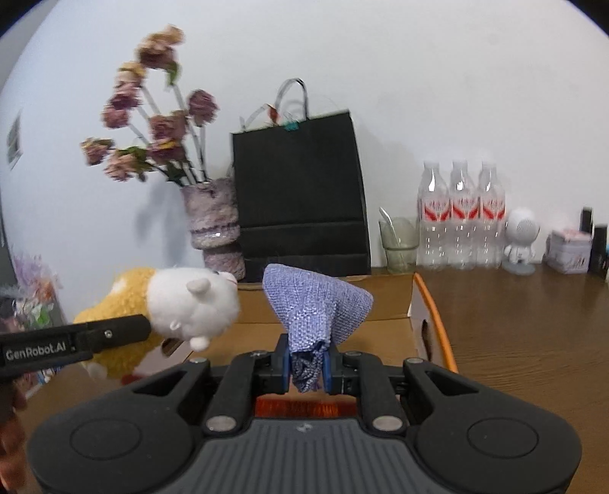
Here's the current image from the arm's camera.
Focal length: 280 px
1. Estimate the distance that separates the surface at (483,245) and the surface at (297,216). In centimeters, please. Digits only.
39.4
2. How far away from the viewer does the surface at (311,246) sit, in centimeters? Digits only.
53.9
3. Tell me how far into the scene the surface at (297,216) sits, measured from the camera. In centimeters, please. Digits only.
52.9
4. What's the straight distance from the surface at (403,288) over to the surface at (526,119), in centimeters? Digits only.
50.2
